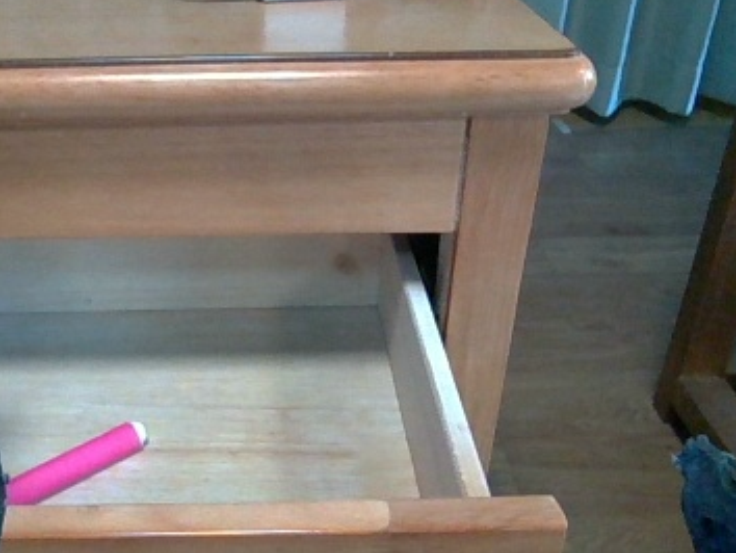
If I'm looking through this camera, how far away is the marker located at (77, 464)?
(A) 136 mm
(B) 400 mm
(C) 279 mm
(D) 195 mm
B
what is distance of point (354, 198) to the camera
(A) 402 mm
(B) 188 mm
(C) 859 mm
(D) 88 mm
A
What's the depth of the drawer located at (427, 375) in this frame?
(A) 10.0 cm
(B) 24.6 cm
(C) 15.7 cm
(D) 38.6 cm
D
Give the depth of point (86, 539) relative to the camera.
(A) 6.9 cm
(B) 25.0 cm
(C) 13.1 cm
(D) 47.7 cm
B
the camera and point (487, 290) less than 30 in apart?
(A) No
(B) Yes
B
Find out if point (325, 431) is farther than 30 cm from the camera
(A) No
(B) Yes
B
